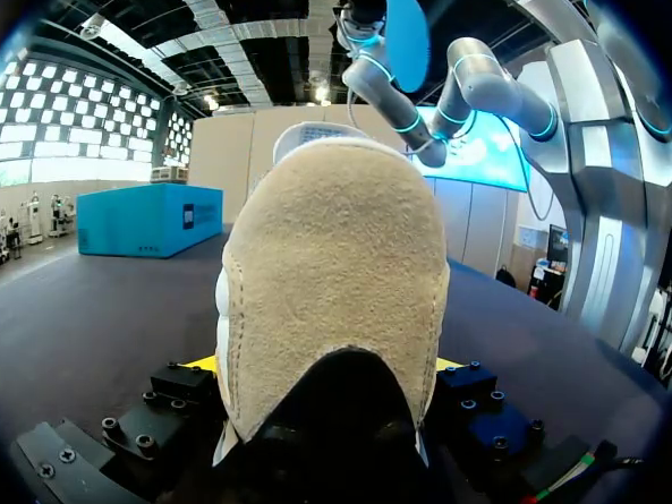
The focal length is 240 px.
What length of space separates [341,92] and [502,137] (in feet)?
17.047

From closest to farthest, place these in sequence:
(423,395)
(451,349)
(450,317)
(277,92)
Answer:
(423,395), (451,349), (450,317), (277,92)

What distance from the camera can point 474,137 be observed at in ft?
5.144

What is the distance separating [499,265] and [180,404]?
303.7 centimetres

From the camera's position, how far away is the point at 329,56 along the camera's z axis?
3809mm

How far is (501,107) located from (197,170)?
2.821m

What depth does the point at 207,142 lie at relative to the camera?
2233 mm

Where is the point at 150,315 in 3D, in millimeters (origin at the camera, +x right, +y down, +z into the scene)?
(-179, 60, 174)

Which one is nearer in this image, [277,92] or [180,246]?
[180,246]

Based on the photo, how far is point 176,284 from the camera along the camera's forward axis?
0.846 ft

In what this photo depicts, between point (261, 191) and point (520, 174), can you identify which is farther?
point (520, 174)

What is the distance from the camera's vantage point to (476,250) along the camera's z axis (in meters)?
2.350

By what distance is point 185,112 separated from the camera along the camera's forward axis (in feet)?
15.903

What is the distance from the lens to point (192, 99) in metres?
4.411

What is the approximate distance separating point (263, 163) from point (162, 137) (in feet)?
15.383

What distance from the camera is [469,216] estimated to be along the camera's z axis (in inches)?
90.01

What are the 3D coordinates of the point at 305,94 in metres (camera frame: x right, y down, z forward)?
(-0.755, -4.172, 5.312)

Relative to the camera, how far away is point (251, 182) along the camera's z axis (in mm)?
2318

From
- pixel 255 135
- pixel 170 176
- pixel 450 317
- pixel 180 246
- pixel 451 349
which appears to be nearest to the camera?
pixel 451 349

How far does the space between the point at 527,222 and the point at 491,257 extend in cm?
71.8

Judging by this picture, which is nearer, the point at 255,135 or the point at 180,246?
the point at 180,246

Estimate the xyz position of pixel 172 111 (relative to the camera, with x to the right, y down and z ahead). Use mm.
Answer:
(-4253, -3815, 4446)

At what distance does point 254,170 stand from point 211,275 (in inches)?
89.35
